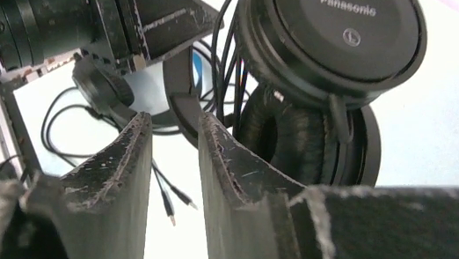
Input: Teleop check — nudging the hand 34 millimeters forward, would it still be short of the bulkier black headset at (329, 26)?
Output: no
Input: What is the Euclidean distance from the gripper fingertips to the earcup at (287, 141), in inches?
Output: 1.9 inches
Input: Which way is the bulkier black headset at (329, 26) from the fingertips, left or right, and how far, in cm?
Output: right: 5.5 centimeters
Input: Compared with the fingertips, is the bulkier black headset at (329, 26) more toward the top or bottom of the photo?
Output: top
